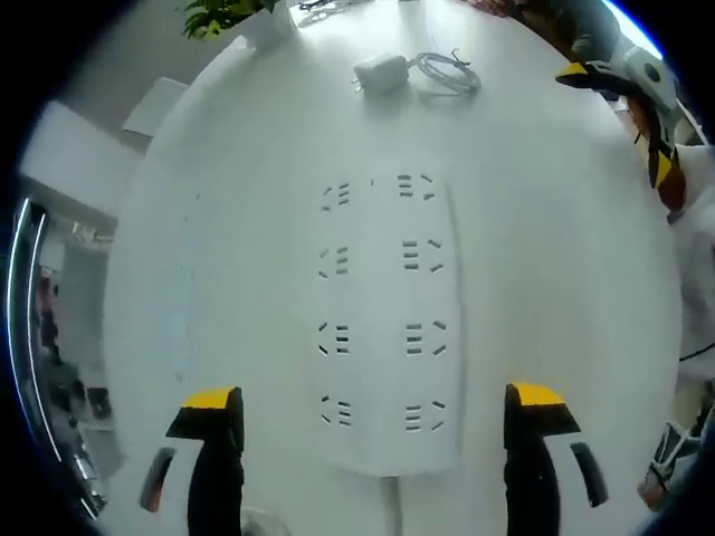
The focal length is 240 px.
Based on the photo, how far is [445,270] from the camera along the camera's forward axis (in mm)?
127

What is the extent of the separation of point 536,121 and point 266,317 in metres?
0.314

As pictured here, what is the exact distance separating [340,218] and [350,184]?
0.024m

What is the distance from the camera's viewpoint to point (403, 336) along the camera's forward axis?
0.389ft

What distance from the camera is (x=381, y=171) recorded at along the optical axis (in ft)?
0.455

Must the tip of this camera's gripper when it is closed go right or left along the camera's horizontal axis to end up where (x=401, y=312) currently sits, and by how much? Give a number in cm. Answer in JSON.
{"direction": "right", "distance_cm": 2.0}

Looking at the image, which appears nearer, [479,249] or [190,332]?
[479,249]

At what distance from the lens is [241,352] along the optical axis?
0.178m

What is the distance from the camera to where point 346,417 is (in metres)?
0.118

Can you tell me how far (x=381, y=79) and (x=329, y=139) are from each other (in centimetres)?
8.6

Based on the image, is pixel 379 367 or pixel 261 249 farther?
pixel 261 249

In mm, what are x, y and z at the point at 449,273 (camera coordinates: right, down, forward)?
(46, -4, 128)

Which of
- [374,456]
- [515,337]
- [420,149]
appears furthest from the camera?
[420,149]

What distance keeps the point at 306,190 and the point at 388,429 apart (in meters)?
0.188

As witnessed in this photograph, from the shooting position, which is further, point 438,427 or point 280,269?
point 280,269

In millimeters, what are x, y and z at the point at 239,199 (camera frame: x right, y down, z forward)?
(-134, -84, 211)

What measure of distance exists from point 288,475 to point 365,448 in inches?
4.32

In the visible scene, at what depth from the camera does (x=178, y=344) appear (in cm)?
20.5

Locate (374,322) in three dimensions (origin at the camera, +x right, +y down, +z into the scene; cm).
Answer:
(0.4, 2.2, 12.3)

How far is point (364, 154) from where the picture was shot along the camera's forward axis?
181 millimetres

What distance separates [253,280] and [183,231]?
16.2cm

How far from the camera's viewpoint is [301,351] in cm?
16.5

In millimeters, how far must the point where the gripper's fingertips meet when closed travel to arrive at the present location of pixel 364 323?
27

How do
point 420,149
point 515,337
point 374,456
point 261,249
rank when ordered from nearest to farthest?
point 374,456
point 515,337
point 420,149
point 261,249

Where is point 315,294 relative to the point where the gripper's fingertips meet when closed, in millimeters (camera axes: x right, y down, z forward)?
(-29, -42, 18)

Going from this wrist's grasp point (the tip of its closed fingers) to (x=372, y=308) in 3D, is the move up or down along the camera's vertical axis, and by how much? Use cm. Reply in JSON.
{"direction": "up", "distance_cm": 3.5}

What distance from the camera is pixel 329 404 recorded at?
125mm
